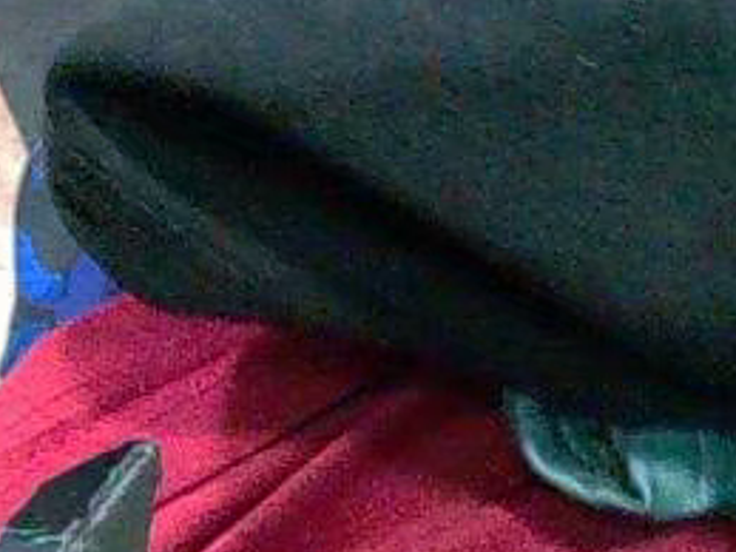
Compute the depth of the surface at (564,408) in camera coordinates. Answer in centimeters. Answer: 13.8 centimeters
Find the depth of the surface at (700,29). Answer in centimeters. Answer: 10.8 centimeters
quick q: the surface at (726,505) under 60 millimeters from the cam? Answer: no
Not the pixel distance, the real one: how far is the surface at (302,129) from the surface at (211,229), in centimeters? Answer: 1.7 centimeters
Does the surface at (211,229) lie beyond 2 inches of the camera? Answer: yes
